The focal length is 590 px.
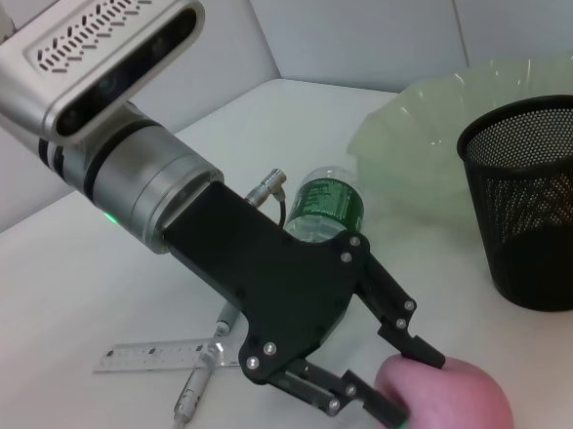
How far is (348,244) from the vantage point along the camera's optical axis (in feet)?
0.924

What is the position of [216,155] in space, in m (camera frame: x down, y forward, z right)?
(-0.078, 0.784, -0.093)

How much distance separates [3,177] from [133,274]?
0.358 meters

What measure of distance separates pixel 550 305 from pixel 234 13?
0.718 meters

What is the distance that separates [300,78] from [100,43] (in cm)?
71.5

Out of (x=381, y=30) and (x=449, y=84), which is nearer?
(x=449, y=84)

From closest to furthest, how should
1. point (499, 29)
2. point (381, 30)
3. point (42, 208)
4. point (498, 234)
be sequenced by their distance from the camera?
1. point (498, 234)
2. point (499, 29)
3. point (381, 30)
4. point (42, 208)

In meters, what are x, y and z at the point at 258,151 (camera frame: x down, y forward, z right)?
(-0.079, 0.744, -0.036)

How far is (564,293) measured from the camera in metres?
0.346

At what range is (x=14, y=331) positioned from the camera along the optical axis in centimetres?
58.0

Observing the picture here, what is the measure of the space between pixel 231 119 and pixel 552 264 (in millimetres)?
620

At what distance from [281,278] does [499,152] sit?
18.4cm

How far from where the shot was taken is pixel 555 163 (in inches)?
11.78

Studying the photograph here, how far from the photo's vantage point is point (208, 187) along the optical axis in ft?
0.980

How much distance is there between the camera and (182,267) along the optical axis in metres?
0.565

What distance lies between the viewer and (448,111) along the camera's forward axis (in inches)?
22.22

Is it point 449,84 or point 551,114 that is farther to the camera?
point 449,84

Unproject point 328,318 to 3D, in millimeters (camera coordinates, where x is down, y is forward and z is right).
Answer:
(47, 268, 19)

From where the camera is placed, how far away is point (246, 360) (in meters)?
0.265

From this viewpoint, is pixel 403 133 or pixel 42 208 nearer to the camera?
pixel 403 133

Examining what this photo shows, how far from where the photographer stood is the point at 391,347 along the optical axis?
1.244 feet

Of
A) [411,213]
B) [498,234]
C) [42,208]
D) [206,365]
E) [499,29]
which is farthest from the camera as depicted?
[42,208]

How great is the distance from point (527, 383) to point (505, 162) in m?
0.140
